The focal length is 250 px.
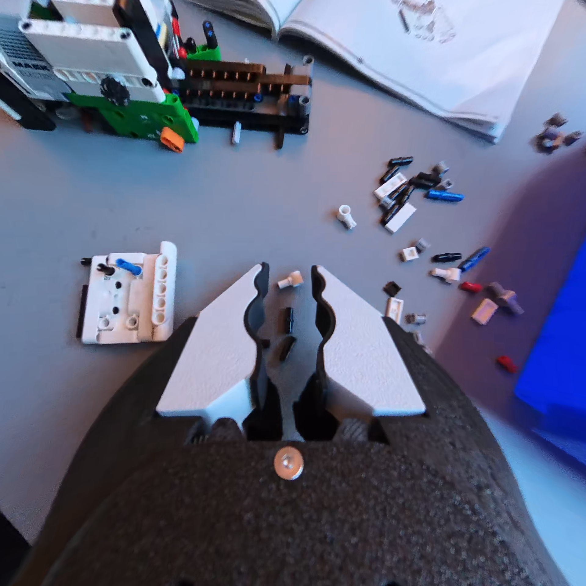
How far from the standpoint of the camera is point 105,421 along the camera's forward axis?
6.1 centimetres

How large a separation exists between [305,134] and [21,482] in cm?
28.0

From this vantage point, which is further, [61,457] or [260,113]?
[260,113]

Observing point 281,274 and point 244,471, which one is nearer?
point 244,471

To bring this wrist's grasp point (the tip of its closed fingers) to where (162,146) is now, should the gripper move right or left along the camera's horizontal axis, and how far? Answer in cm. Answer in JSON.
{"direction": "left", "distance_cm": 9.4}

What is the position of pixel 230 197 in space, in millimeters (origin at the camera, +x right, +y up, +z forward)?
(-44, 67, 173)

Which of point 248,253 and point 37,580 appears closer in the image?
point 37,580

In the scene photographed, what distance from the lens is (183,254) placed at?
0.539ft

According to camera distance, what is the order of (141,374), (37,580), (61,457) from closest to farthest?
(37,580), (141,374), (61,457)

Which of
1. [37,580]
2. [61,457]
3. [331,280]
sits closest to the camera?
[37,580]

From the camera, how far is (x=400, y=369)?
73mm

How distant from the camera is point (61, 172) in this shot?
0.174 meters

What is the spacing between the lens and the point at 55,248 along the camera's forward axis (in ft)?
0.535

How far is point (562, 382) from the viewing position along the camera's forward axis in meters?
0.125

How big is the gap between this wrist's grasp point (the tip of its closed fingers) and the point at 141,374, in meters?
0.099

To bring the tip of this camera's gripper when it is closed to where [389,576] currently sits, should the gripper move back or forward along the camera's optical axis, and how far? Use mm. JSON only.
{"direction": "back", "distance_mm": 115}

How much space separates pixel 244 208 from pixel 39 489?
202 millimetres

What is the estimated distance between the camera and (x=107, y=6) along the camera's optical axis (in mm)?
125

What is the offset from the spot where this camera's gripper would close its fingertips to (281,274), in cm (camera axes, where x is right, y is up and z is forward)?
(-0.7, -0.3, 1.1)

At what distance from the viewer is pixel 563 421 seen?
114mm

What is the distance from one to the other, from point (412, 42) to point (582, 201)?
17.6 cm

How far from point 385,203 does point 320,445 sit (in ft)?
0.525

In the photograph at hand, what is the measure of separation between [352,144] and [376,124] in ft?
0.084

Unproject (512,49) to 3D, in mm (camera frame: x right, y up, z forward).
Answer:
(178, 197, 199)

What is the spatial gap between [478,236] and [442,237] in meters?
0.025

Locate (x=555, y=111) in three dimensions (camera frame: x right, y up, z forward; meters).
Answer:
(0.205, 0.141, 0.192)

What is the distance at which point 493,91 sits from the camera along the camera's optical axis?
19.1 centimetres
